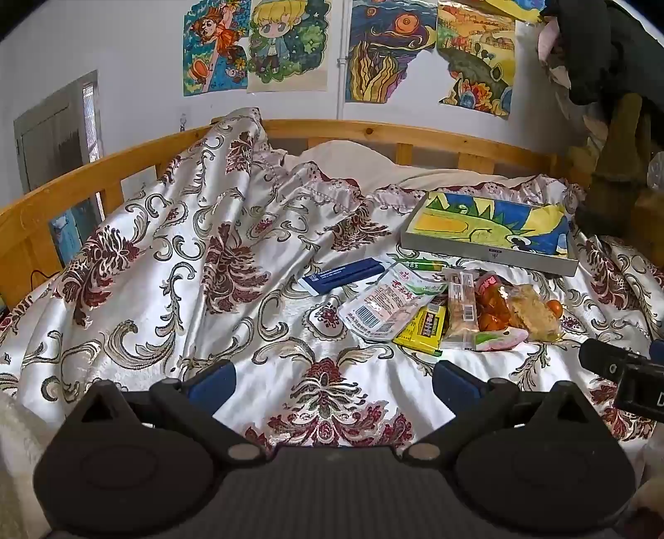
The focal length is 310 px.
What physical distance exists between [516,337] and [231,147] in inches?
25.23

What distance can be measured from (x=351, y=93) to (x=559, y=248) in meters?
0.710

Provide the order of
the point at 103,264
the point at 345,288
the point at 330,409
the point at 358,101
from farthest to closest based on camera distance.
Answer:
the point at 358,101 > the point at 345,288 > the point at 103,264 > the point at 330,409

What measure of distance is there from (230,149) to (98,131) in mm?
910

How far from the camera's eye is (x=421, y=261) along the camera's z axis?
0.514m

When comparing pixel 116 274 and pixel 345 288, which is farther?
pixel 345 288

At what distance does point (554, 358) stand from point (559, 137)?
0.867m

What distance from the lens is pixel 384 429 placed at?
255 millimetres

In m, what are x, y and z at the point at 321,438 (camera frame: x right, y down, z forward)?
(-0.012, 0.132, 0.247)

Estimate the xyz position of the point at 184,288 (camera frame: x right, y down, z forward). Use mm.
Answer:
(-186, 1, 349)

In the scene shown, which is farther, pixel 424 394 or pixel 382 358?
pixel 382 358

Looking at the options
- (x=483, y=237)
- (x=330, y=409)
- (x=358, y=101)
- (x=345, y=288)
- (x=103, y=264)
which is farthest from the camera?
(x=358, y=101)

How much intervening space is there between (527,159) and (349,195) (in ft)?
1.949

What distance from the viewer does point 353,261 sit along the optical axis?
514 mm

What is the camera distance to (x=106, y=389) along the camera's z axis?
73 mm

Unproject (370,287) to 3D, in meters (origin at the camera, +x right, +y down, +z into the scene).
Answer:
(0.050, -0.001, 0.429)

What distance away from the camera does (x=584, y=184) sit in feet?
2.048

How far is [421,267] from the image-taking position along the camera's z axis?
506mm

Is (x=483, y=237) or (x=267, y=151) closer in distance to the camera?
(x=483, y=237)

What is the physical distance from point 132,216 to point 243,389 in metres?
0.309

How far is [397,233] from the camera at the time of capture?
602mm

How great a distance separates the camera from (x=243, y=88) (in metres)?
0.803

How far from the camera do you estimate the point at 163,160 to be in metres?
0.569
